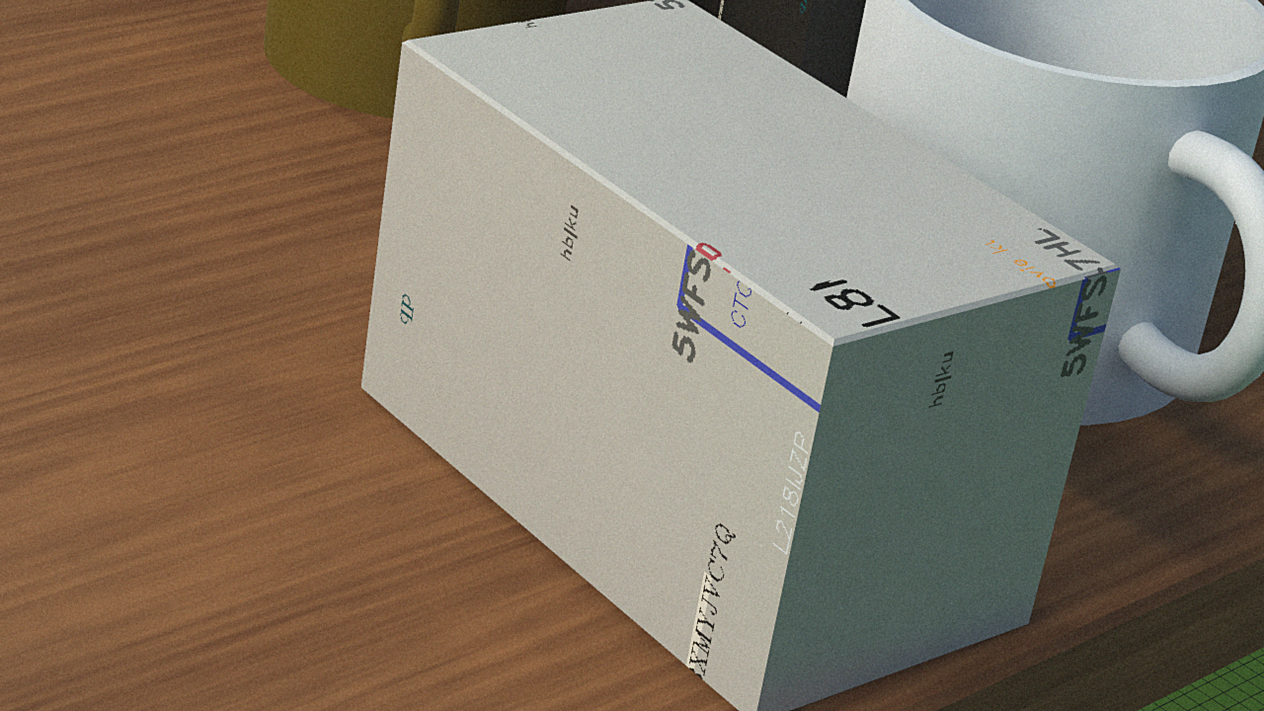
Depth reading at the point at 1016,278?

That's 19.4 in.

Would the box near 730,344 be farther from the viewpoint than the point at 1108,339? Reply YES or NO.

NO

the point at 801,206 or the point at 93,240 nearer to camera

The point at 801,206 is in front.

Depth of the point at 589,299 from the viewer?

That's 20.2 in.

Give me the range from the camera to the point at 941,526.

Around 20.0 in.

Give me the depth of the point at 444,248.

About 21.5 in.

